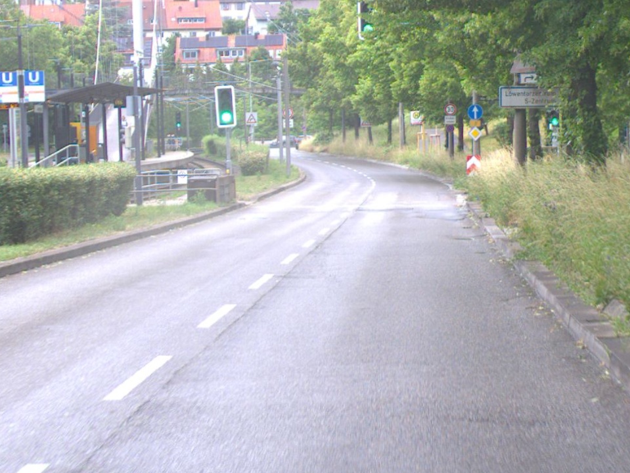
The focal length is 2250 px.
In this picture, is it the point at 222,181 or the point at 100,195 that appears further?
the point at 222,181

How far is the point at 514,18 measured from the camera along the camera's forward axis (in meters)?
38.8

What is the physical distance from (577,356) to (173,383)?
12.8ft

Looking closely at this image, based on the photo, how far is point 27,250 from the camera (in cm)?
3298

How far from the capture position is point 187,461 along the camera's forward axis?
11710 millimetres

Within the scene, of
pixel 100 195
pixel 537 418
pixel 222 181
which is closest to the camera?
pixel 537 418

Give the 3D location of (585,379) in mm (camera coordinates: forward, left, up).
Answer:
(15890, -1912, -999)

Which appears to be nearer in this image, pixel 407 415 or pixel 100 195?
pixel 407 415

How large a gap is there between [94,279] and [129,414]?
595 inches

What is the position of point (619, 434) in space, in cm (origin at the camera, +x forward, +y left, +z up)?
(1290, -174, -113)

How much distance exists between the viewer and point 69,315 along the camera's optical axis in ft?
72.9

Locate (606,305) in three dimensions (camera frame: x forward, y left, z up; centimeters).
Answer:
(2145, -278, -65)

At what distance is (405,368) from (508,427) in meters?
3.85

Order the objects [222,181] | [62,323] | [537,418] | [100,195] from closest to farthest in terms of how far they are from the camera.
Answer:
[537,418] < [62,323] < [100,195] < [222,181]

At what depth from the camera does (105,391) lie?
15.2 meters

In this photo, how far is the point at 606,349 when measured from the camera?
1805 centimetres

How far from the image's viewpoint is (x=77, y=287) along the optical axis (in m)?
27.3

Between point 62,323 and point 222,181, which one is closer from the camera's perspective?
point 62,323

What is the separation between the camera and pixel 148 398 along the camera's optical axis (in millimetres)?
14653

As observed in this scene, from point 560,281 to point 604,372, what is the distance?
31.5ft

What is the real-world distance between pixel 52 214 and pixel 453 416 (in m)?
25.4

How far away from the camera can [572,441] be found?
41.2 feet

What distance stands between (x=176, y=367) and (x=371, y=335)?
11.8ft
